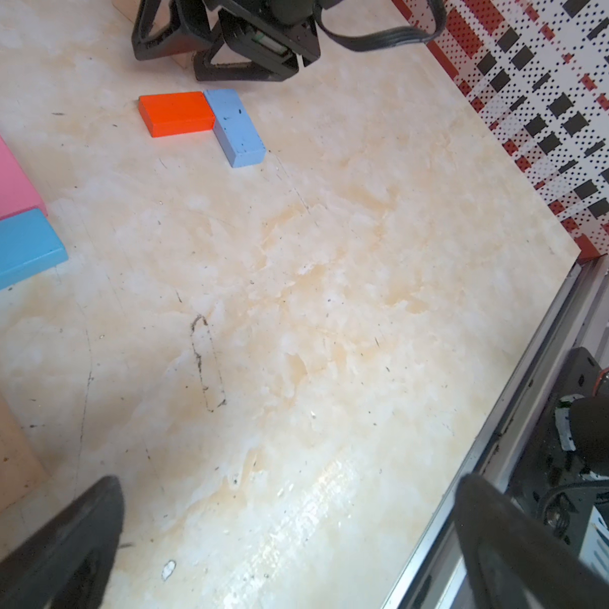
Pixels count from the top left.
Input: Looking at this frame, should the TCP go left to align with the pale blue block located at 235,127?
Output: Yes.
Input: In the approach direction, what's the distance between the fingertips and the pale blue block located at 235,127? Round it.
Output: Around 24 centimeters.
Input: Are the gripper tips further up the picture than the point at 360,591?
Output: Yes.
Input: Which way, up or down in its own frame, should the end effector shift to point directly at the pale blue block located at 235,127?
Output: Up.
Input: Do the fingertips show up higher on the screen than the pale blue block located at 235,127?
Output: No.
